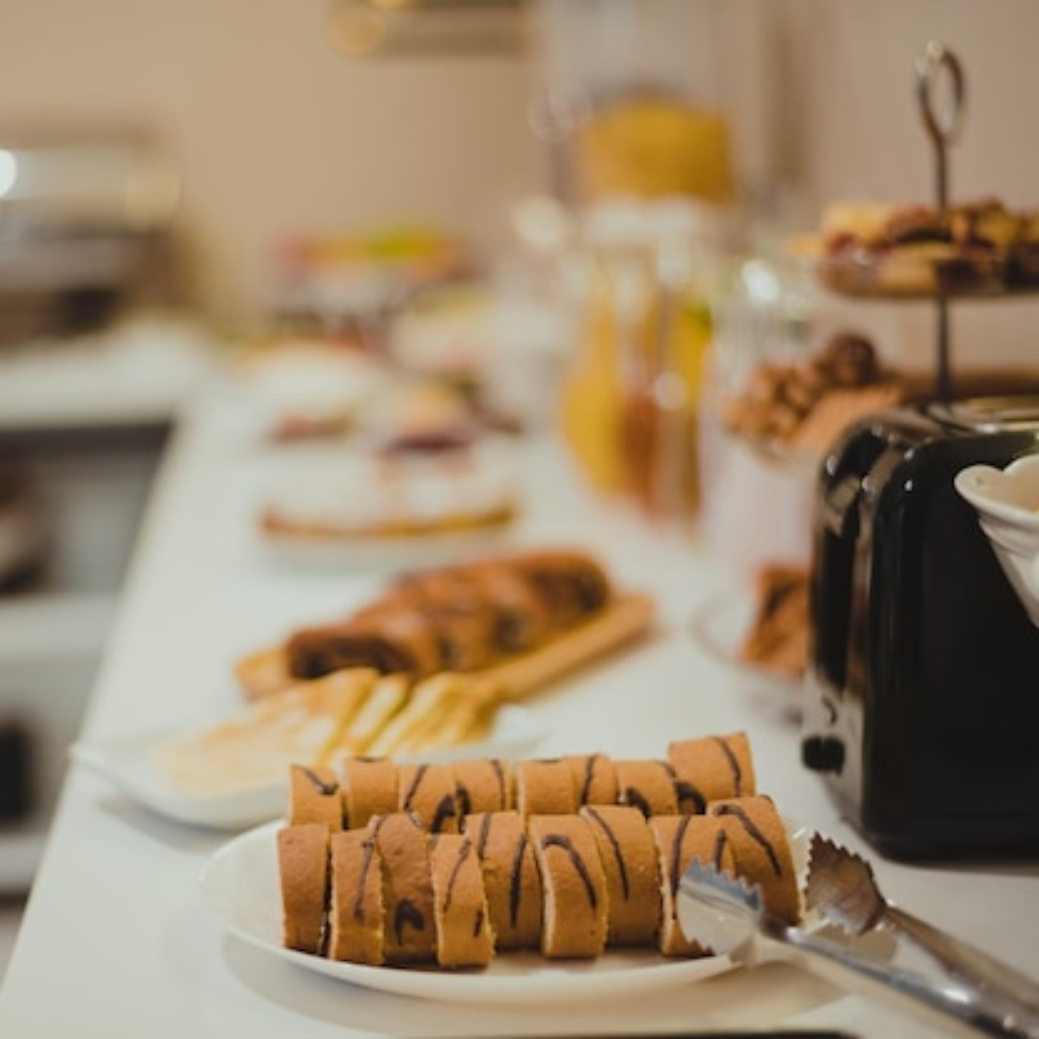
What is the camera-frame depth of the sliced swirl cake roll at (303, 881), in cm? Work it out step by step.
Edges: (303, 824), (303, 953)
True span parallel to the image plane ~ 6.5 cm
Apparent span = 953 - 824 = 129 px
Focal length ~ 1700 px
Distance from the camera = focal length * true span / apparent span = 1700 * 6.5 / 129 = 85.7 cm
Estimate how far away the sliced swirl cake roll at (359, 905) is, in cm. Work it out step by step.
Edges: (356, 830), (356, 964)
True span parallel to the image plane ~ 6.7 cm
Apparent span = 964 - 830 = 134 px
Distance from the camera = focal length * true span / apparent span = 1700 * 6.7 / 134 = 85.0 cm
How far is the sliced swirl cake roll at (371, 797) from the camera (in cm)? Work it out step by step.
Edges: (362, 759), (362, 827)
True span parallel to the image plane ~ 3.8 cm
Apparent span = 827 - 759 = 68 px
Distance from the camera = focal length * true span / apparent span = 1700 * 3.8 / 68 = 95.0 cm
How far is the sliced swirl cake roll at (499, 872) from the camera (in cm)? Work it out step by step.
Edges: (492, 813), (526, 950)
True span parallel to the image plane ~ 7.3 cm
Apparent span = sqrt((526 - 492)**2 + (950 - 813)**2) = 141 px
Distance from the camera = focal length * true span / apparent span = 1700 * 7.3 / 141 = 88.0 cm
